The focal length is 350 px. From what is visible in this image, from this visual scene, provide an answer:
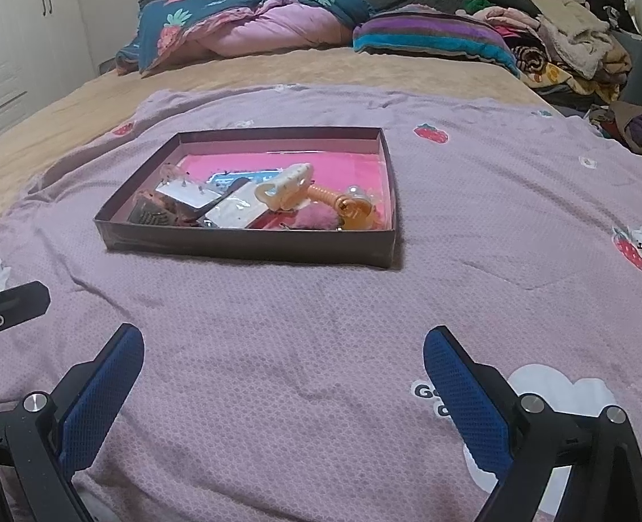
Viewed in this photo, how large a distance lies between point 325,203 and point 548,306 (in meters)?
0.23

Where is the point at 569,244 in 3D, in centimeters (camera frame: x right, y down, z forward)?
(26.5, -1.1, 30.1)

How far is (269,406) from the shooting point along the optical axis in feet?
0.69

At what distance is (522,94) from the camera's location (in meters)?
0.74

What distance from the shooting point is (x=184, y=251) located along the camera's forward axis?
0.31 metres

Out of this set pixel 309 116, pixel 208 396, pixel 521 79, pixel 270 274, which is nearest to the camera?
pixel 208 396

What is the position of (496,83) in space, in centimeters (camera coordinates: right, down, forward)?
(50.9, -47.8, 79.6)

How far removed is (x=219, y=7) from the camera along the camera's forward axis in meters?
1.07

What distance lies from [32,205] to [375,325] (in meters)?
0.53

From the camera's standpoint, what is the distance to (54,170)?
1.438 ft

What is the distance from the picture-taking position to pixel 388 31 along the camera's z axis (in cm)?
103.2

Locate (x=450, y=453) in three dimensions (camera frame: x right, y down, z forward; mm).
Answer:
(81, 118, 180)

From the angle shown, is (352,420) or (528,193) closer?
(352,420)

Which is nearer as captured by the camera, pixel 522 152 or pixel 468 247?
pixel 468 247

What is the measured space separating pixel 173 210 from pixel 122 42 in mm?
2695

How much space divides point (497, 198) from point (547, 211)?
0.216 ft

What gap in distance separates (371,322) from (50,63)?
288.1cm

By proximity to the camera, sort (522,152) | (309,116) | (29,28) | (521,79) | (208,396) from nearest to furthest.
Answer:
1. (208,396)
2. (522,152)
3. (309,116)
4. (521,79)
5. (29,28)

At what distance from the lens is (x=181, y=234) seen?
29.7cm

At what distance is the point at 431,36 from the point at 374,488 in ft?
4.21

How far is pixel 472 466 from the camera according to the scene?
0.17 meters

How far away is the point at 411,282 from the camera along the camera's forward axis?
28.2 centimetres
